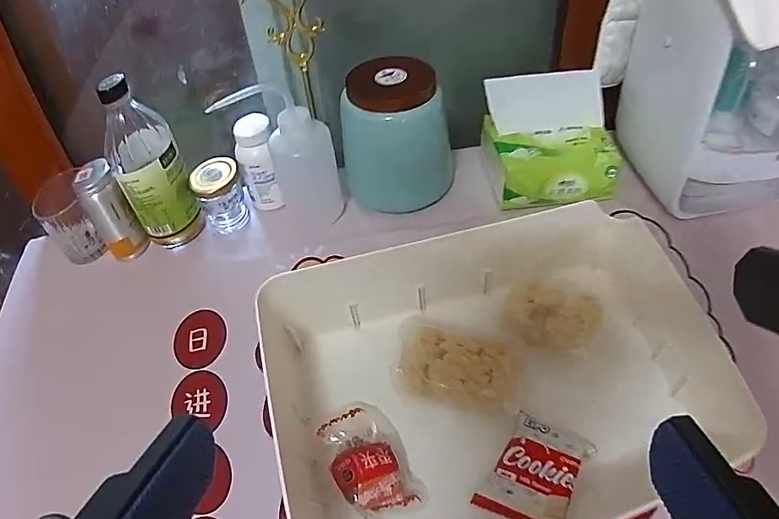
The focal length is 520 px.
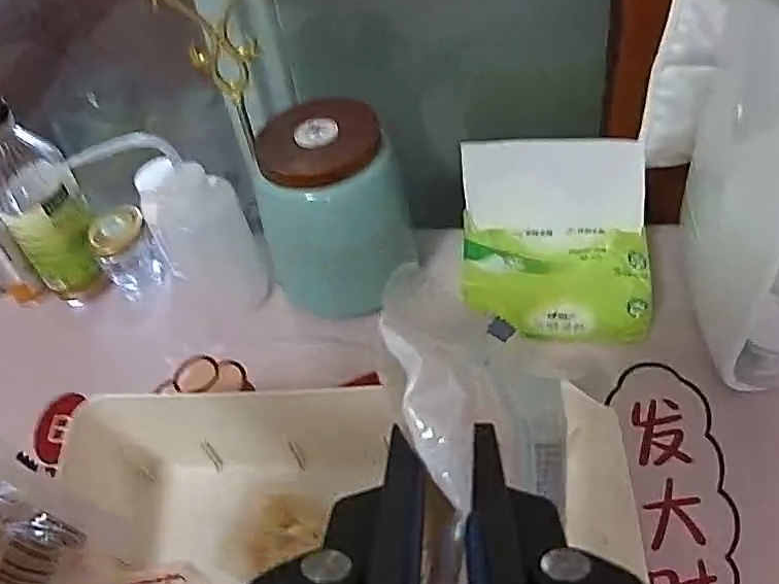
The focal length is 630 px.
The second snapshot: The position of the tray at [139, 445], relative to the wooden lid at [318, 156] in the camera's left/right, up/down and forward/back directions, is 11.8 cm left, 18.5 cm down and 2.2 cm back.
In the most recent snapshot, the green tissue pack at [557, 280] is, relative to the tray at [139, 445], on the right.
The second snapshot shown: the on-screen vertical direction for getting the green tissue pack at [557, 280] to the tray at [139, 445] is down
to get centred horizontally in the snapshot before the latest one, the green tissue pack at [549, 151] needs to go left.
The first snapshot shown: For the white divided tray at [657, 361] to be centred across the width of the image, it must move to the left.
